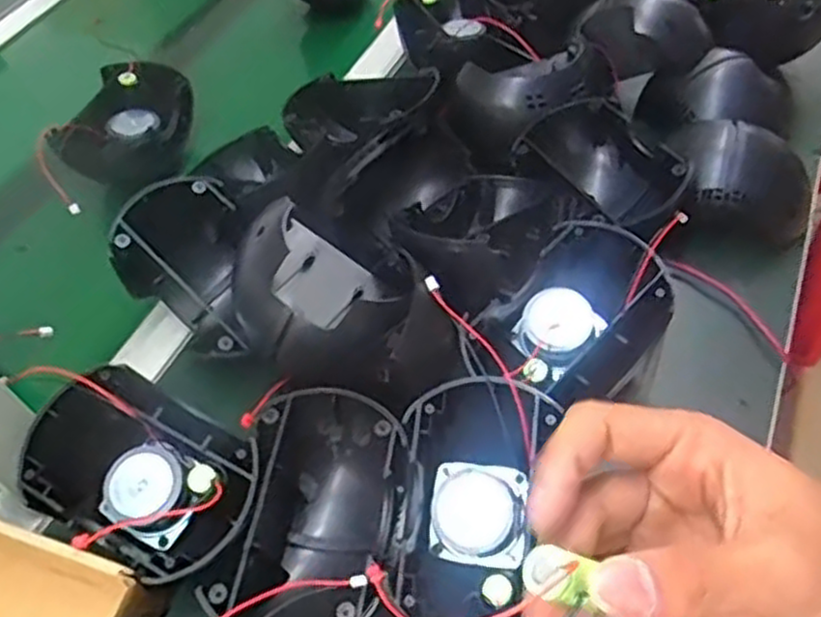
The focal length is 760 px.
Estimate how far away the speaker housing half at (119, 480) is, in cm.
43.3
